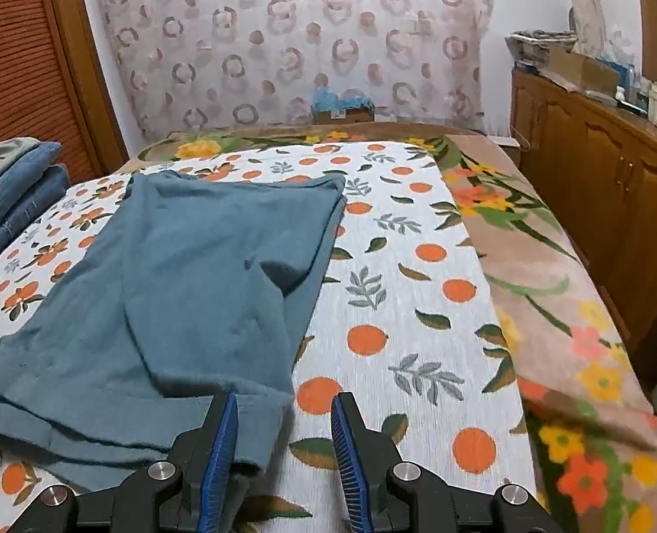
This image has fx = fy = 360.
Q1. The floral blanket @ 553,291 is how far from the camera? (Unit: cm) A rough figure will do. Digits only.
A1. 60

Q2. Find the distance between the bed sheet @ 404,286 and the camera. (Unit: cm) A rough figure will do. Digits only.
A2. 22

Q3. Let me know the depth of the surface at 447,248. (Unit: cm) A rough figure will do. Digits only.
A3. 25

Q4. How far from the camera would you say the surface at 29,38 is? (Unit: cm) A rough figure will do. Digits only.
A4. 81

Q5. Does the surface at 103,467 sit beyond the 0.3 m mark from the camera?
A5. No

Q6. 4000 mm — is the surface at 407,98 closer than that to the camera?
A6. Yes

